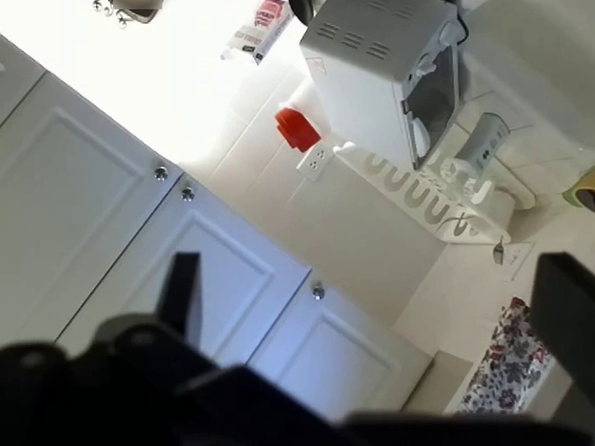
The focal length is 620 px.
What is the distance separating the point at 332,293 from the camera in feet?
4.909

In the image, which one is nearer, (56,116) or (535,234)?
(56,116)

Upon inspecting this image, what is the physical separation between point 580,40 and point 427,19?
39.3 centimetres

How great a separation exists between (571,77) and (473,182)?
1.029 feet

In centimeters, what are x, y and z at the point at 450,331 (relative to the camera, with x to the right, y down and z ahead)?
(38.5, 27.5, 162.2)

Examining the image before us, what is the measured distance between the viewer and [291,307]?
1456 mm

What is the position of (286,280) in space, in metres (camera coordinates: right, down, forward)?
(-0.028, 0.133, 1.450)

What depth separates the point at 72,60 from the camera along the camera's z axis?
6.042ft

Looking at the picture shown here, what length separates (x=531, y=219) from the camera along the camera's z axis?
1626 millimetres

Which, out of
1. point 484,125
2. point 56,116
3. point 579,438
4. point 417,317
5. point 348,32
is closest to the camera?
point 579,438

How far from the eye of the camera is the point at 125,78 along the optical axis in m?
1.875

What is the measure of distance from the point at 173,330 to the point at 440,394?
1499 millimetres

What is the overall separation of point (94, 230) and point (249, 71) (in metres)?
0.765

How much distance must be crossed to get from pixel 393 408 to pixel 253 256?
51.4 centimetres

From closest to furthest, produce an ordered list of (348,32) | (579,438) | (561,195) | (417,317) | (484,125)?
(579,438)
(348,32)
(484,125)
(561,195)
(417,317)

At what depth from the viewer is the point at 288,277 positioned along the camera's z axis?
4.768ft

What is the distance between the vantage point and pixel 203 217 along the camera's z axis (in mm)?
1393

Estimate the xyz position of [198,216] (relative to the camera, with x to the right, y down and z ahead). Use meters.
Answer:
(-0.224, -0.016, 1.390)

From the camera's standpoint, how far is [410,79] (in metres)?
1.111

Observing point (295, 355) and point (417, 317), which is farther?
point (417, 317)

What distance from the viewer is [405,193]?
1.906m

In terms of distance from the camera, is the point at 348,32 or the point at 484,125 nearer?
the point at 348,32

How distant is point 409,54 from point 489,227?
28.89 inches
